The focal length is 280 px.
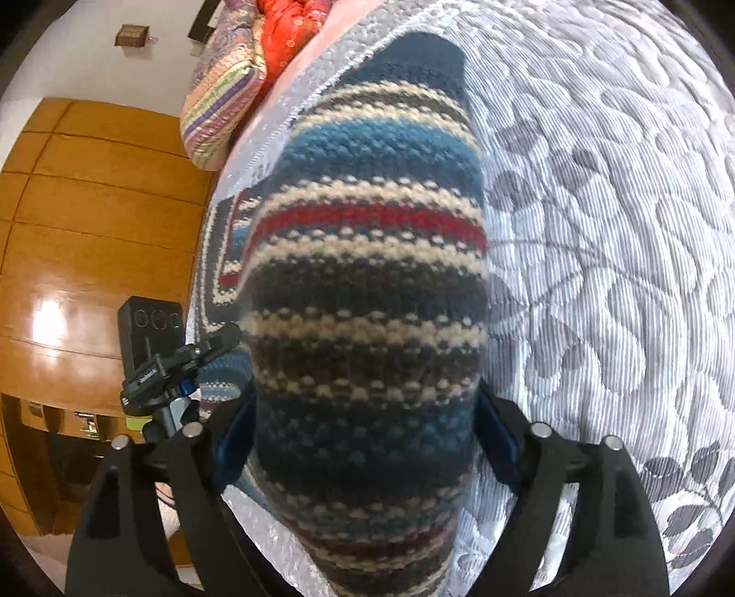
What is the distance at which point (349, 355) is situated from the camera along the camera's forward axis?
6.5 centimetres

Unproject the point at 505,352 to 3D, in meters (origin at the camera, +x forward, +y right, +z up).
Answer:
(0.100, 0.054, -0.018)

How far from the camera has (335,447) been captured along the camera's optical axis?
0.066 metres

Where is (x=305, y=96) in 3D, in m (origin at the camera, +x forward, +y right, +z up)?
(0.292, -0.082, 0.277)

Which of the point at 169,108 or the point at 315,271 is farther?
the point at 169,108

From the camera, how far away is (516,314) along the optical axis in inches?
3.87

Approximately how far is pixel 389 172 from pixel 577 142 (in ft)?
0.279

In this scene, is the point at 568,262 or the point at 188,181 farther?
the point at 188,181

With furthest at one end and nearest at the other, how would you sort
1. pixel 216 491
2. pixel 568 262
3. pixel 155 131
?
pixel 155 131
pixel 568 262
pixel 216 491

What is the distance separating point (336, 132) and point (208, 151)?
937mm

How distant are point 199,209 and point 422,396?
6.936 ft

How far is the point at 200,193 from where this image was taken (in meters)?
1.655

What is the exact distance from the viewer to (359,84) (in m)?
0.073

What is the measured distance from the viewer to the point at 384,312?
64mm

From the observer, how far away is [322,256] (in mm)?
66

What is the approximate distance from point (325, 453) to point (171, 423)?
0.229 m

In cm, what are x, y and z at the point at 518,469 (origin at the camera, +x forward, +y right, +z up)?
(6.2, 4.4, -4.7)

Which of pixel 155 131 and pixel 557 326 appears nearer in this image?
pixel 557 326

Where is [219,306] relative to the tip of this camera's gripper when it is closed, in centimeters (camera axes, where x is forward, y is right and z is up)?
(4.3, -10.1, 3.6)

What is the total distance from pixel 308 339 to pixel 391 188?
4.3 cm

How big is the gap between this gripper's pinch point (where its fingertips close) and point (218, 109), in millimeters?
774

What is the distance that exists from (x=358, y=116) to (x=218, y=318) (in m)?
0.157

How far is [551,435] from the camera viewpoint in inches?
2.63

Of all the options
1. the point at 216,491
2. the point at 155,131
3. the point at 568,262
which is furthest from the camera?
the point at 155,131

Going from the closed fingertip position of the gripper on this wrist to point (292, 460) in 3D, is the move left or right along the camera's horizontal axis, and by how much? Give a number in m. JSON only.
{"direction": "left", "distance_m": 0.022}

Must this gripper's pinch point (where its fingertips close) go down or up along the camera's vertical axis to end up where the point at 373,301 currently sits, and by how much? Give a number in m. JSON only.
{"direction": "up", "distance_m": 0.037}

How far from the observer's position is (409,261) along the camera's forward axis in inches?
2.56
